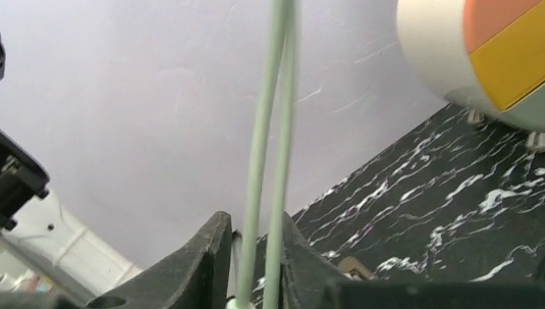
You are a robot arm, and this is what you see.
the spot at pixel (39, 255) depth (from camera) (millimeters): 510
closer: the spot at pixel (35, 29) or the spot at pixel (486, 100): spot at pixel (486, 100)
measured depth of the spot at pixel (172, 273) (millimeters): 92
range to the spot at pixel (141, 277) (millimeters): 92
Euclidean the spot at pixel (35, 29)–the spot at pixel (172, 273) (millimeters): 732
